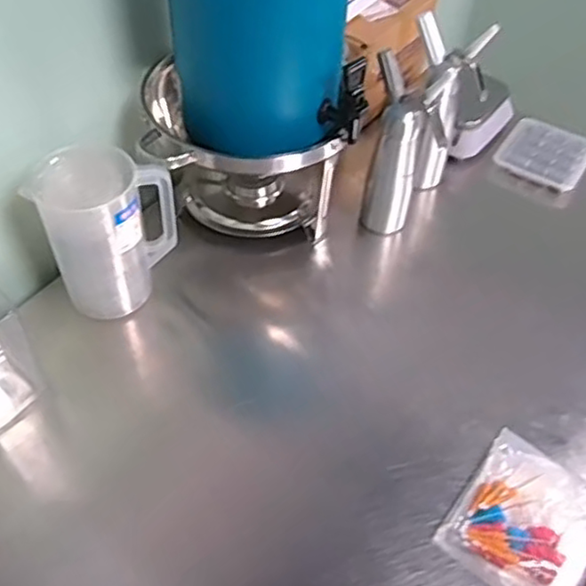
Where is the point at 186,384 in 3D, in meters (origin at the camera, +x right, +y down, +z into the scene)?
(-0.217, 0.185, 1.320)

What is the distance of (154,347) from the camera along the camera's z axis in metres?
1.206

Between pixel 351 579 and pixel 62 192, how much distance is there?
1.887ft

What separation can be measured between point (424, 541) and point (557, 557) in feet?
0.474

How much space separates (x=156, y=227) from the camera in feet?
2.958

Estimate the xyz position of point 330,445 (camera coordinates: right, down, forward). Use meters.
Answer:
(0.080, 0.327, 1.413)

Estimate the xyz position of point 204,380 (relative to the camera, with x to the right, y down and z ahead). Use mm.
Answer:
(-187, 183, 1367)

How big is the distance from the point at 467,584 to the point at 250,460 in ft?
2.263

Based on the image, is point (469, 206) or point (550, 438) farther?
point (469, 206)

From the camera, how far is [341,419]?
4.669 feet

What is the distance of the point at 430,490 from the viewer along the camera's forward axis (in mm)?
824

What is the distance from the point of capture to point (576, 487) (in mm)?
815

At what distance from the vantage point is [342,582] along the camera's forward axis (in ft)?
2.471

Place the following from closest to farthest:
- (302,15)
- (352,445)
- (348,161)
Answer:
(302,15), (348,161), (352,445)

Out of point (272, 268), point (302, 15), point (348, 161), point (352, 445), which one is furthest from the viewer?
point (352, 445)

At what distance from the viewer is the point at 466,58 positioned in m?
1.027

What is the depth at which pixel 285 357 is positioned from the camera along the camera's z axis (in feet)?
4.675

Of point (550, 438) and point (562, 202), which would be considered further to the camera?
point (562, 202)

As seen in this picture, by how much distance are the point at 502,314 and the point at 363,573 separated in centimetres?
72.6

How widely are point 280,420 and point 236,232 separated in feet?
1.592

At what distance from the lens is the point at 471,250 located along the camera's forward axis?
1332 millimetres

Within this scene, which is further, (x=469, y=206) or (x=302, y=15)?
(x=469, y=206)
